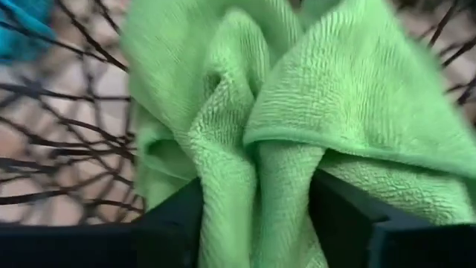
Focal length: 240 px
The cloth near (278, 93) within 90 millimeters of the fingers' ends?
yep
